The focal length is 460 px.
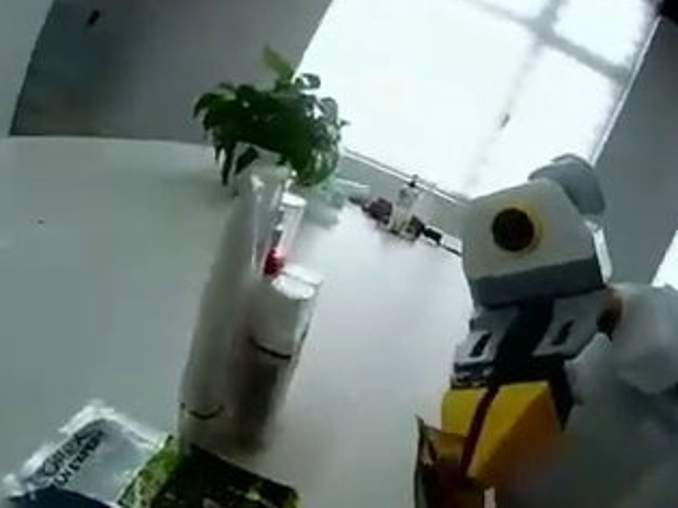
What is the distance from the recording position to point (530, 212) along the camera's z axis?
0.215 metres

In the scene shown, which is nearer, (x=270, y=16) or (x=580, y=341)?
(x=580, y=341)

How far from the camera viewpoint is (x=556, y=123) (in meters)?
2.287

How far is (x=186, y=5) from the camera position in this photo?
8.183 feet

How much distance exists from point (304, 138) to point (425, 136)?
1544mm

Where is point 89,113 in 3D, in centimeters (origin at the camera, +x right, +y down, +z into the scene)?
(-175.5, -102.5, 270.7)

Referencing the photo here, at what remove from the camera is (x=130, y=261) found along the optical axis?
1.682 ft

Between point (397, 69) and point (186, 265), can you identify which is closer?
point (186, 265)

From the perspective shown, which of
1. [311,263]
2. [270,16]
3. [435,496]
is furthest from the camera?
[270,16]

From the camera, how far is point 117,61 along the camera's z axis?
2617mm

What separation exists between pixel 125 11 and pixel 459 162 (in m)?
2.474

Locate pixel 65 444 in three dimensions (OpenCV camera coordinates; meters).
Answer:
(-0.176, 0.104, 0.226)

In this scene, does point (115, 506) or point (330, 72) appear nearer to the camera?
point (115, 506)

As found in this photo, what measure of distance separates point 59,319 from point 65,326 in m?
0.013

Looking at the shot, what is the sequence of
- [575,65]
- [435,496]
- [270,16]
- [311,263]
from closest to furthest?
1. [435,496]
2. [311,263]
3. [575,65]
4. [270,16]

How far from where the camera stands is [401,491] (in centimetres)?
29.8

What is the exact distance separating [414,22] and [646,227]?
1.779m

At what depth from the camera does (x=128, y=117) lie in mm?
2664

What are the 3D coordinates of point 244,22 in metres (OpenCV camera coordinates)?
(-0.625, -1.400, 2.463)

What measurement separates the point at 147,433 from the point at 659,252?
8.931 ft

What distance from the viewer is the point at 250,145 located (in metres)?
1.028

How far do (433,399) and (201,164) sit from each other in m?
1.103

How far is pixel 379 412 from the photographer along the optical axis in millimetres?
398
